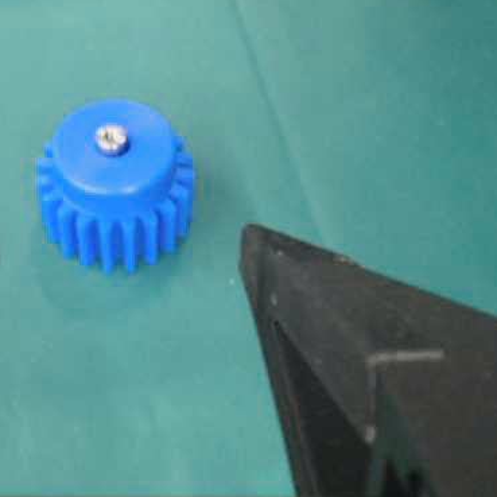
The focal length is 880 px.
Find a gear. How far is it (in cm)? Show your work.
Location: (115, 181)
Edges: (115, 100), (115, 266)
Apparent span = 266 - 100 = 166 px
Real span ≈ 6.8 cm
Depth = focal length × real span / apparent span = 880 × 6.8 / 166 = 36.0 cm
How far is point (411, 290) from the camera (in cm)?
11.4
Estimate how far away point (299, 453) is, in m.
0.125
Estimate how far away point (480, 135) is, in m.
0.397
